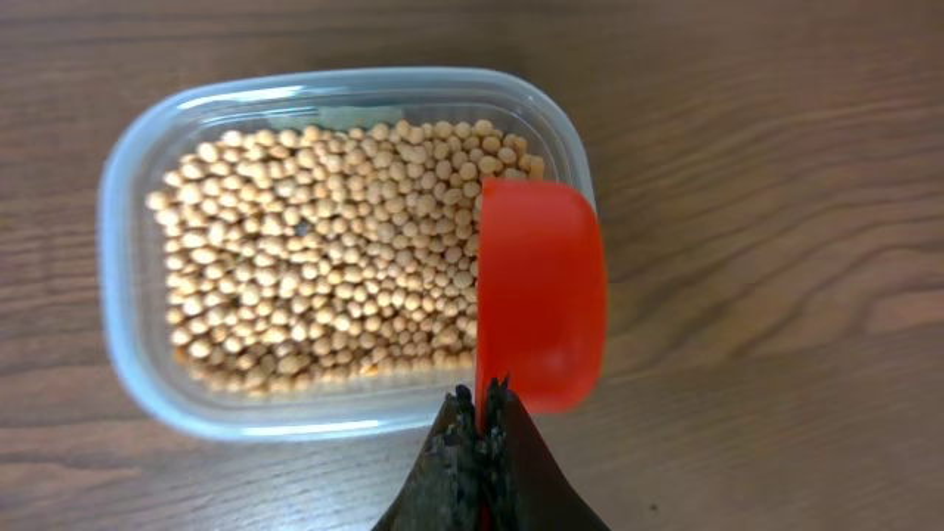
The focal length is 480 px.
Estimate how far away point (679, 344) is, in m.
0.244
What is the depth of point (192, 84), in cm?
22.5
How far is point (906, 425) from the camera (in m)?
0.257
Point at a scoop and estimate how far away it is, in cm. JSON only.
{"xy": [542, 272], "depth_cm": 10.9}
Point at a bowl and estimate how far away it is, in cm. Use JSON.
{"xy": [342, 98], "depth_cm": 16.4}
